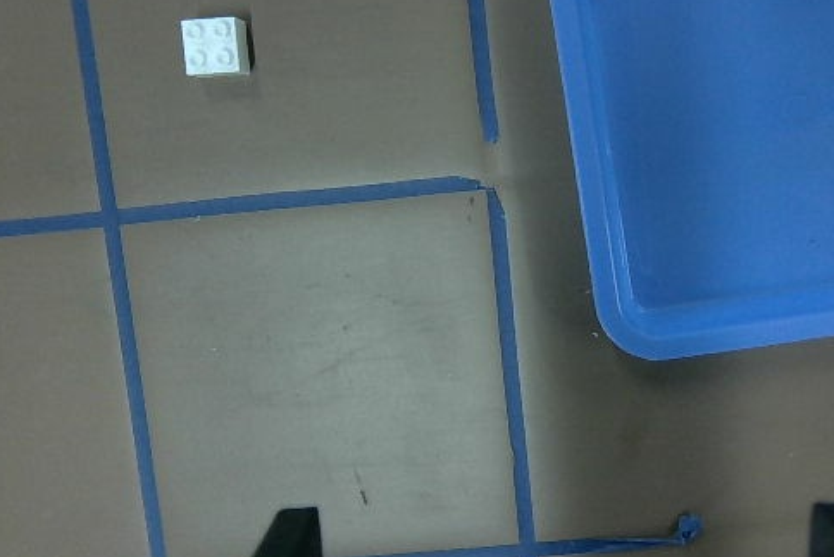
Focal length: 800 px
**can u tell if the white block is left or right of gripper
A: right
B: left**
B

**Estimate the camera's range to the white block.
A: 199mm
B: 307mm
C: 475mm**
C

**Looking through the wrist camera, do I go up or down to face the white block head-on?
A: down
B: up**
B

